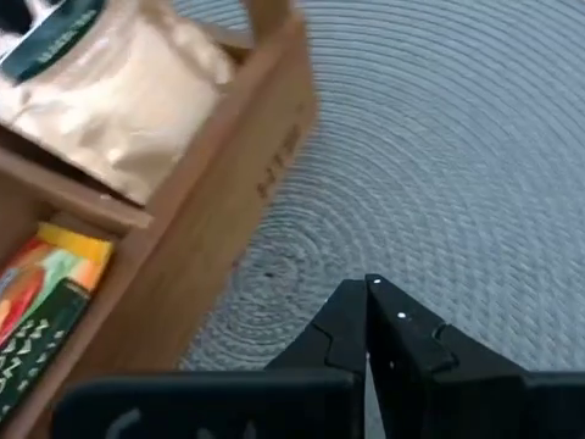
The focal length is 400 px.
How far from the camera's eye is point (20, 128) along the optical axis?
0.117m

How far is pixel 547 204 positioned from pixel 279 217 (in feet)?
0.319

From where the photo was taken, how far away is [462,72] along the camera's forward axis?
16.7cm

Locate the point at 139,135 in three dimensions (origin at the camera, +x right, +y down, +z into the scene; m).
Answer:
(-0.047, -0.026, 0.127)

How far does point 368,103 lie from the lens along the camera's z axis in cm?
16.7

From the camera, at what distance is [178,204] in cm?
11.1

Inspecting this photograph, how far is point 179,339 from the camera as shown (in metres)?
0.129

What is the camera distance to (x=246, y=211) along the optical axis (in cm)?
14.0

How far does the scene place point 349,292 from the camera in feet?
0.304

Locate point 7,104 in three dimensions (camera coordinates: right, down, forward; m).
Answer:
(-0.078, -0.032, 0.117)

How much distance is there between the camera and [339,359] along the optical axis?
0.062 meters

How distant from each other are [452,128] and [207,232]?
103mm

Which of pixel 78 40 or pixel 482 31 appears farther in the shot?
pixel 482 31

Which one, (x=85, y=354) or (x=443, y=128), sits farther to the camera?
(x=443, y=128)

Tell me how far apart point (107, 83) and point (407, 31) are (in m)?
0.133

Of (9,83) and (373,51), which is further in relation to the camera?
(373,51)

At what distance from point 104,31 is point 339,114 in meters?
0.088
